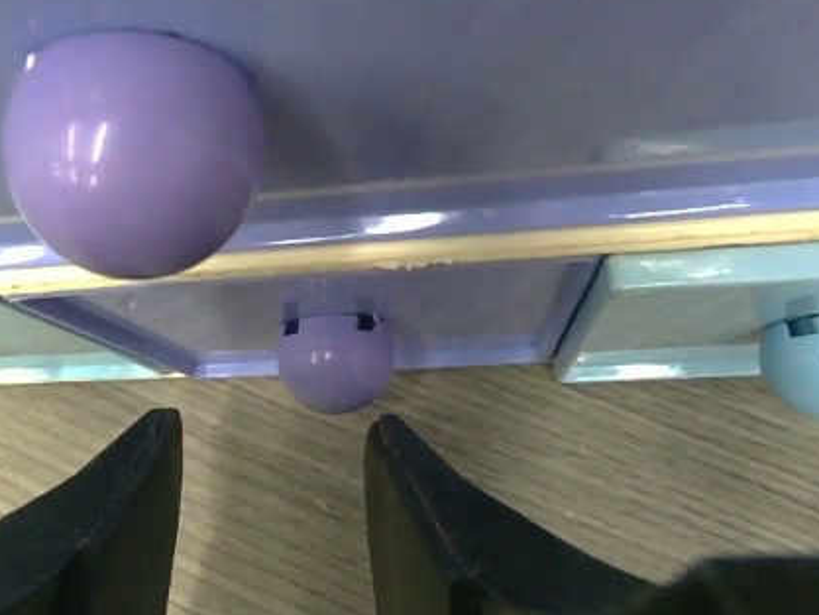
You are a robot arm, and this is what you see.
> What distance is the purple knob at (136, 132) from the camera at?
Roughly 5.9 centimeters.
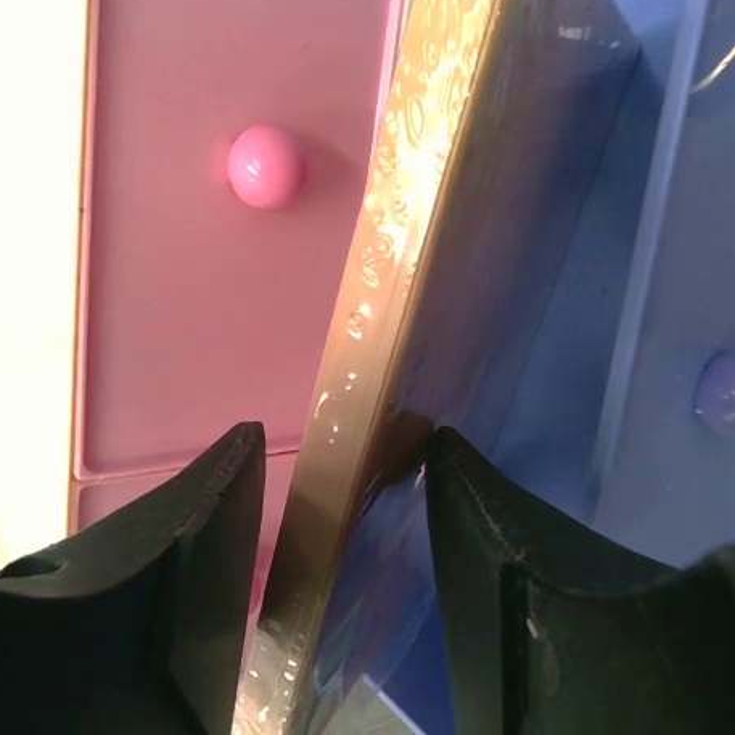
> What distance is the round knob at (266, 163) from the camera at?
Roughly 15.6 centimeters.
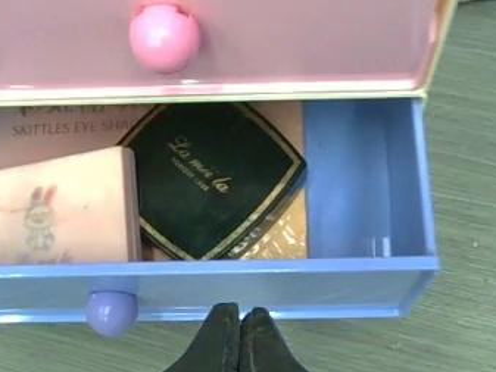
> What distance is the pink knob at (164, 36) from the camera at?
Roughly 16.4 centimeters.
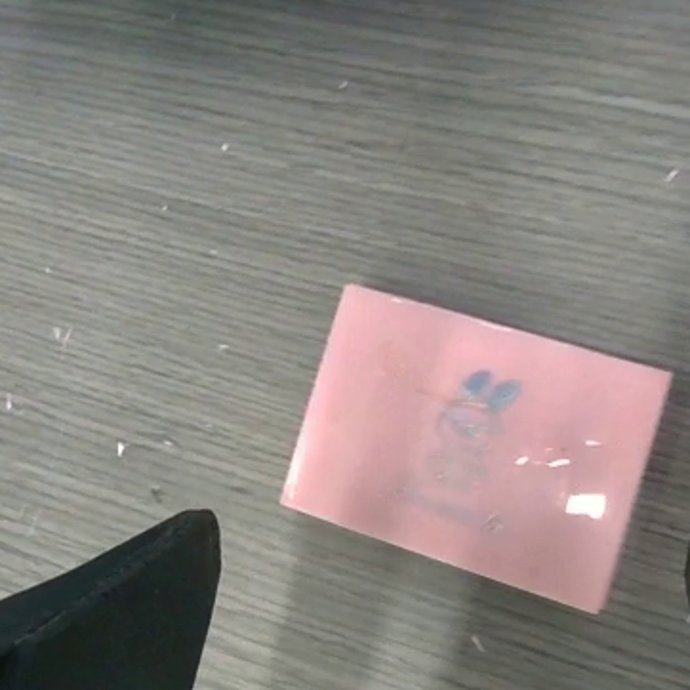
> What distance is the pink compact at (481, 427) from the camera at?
Roughly 17.6 centimeters.
